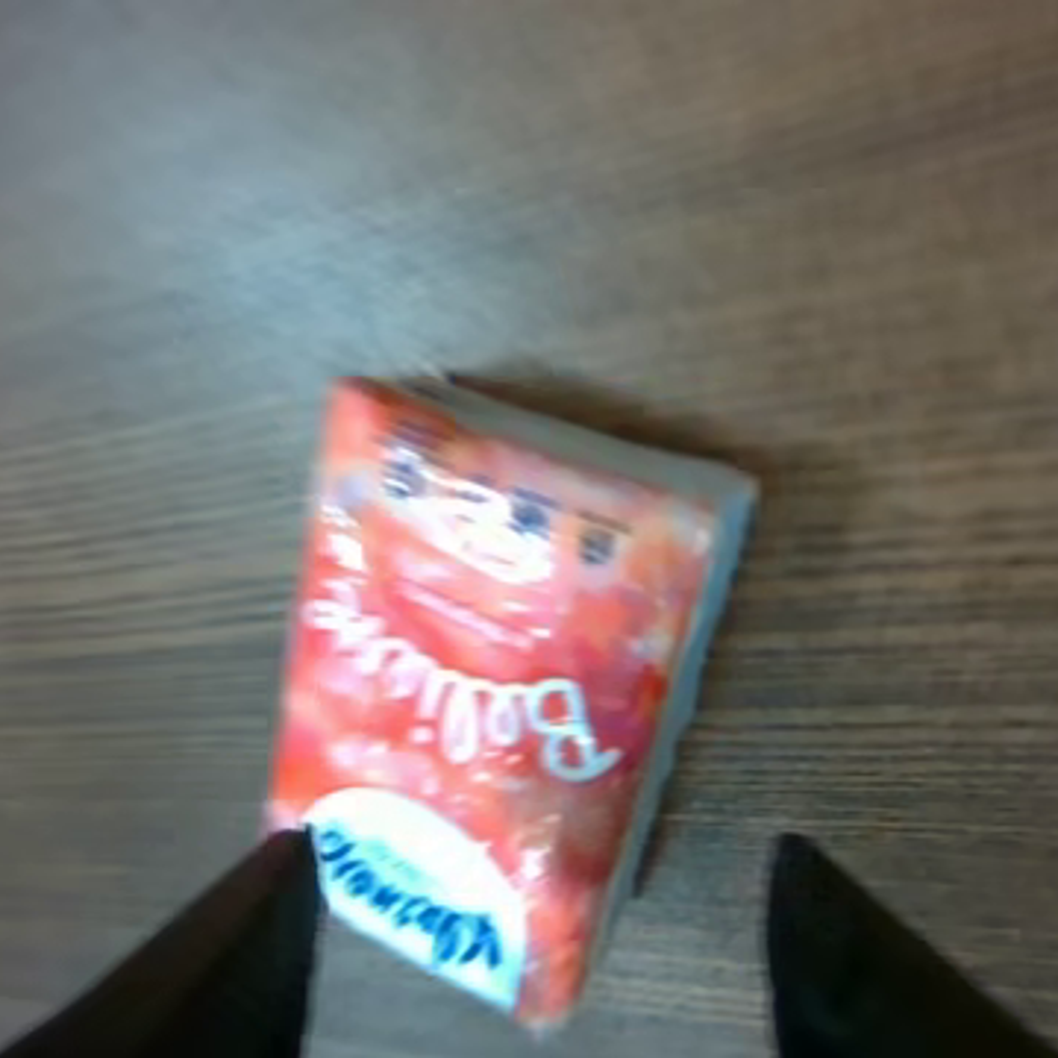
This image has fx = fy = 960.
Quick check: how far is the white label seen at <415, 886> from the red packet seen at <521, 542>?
1.9 inches.
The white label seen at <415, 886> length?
1.4 inches.
